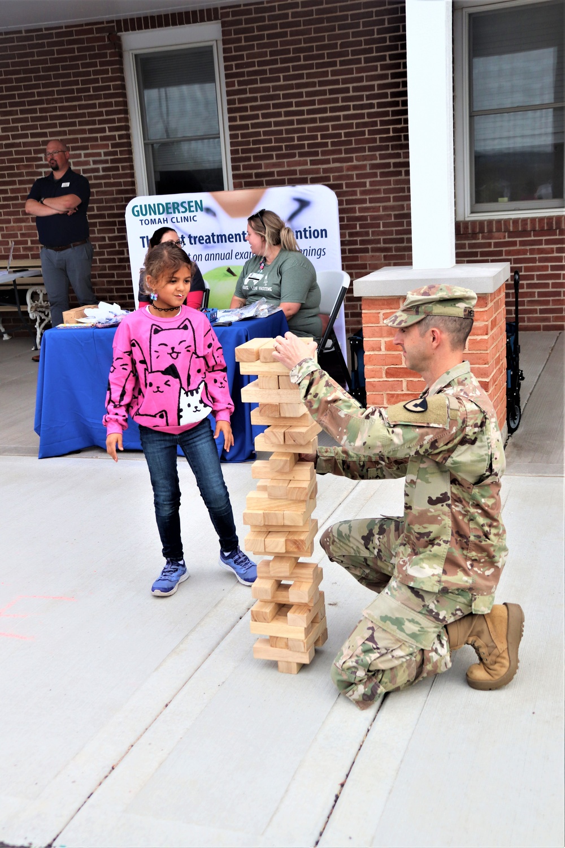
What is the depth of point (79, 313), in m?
5.62
